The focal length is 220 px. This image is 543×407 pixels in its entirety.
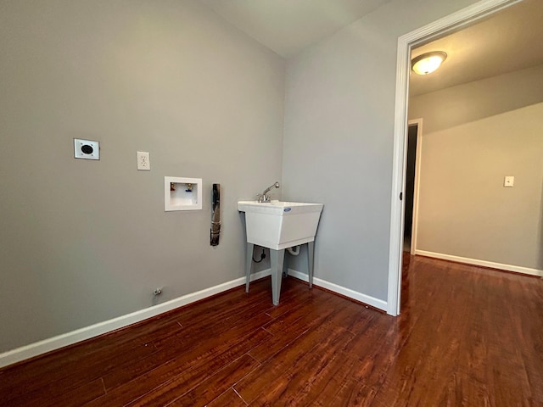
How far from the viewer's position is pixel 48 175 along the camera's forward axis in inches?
45.3

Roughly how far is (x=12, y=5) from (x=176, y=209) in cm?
127

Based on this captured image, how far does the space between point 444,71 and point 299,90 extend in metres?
1.84

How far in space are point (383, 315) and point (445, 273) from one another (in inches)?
60.0

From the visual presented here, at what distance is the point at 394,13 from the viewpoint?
1.60 metres

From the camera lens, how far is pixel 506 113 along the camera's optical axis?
2617mm

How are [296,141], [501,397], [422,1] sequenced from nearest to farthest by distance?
1. [501,397]
2. [422,1]
3. [296,141]

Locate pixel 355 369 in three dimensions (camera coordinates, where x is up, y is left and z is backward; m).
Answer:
(-0.86, -0.44, -1.12)

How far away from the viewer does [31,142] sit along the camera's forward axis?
43.4 inches

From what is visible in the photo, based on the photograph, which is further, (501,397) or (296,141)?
(296,141)

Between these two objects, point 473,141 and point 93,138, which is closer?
point 93,138

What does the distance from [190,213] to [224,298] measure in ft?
2.60

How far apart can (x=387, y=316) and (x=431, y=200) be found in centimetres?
233

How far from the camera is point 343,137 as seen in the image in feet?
6.32

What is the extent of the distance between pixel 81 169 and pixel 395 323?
225 cm

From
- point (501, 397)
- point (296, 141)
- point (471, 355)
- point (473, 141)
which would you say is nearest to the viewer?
point (501, 397)

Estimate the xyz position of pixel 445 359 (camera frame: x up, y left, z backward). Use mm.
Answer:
(-863, -961, -1192)

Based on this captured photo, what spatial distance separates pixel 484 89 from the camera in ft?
9.00

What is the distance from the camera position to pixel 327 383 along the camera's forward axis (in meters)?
1.03

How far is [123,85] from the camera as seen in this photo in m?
1.35

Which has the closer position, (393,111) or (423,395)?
(423,395)

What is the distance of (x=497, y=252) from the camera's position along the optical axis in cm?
271

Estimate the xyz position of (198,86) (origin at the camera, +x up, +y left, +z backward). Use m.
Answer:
(0.92, 0.57, -1.70)
